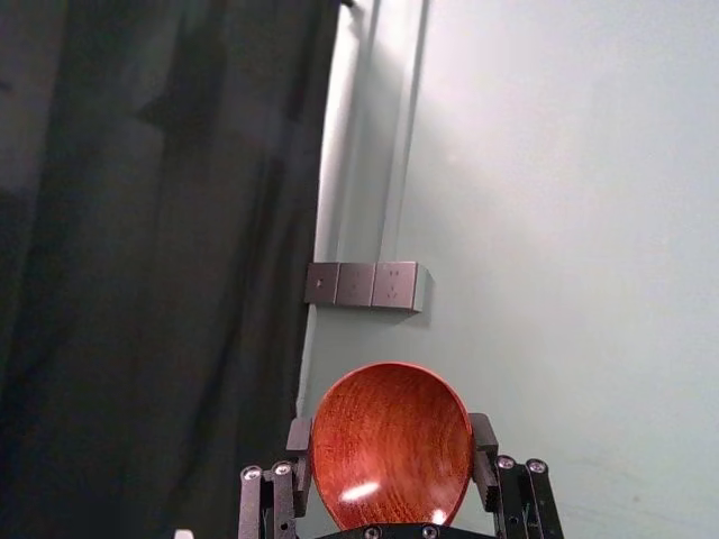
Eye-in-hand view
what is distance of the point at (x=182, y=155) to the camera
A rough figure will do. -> 81 cm.
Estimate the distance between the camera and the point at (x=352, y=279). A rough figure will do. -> 86 cm.
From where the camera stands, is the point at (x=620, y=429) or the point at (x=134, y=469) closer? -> The point at (x=620, y=429).
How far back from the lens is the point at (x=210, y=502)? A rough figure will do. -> 83 cm.
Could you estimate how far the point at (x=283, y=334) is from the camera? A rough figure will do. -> 91 cm.
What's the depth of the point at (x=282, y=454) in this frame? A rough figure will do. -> 87 cm.
